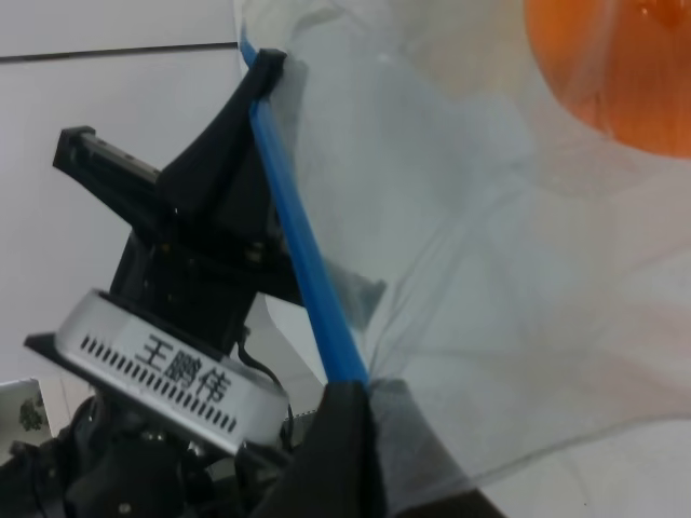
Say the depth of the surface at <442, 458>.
I'd say 0.090 metres.

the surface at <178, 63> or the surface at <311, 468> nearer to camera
The surface at <311, 468>.

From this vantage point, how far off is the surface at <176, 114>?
Maybe 0.803 metres.

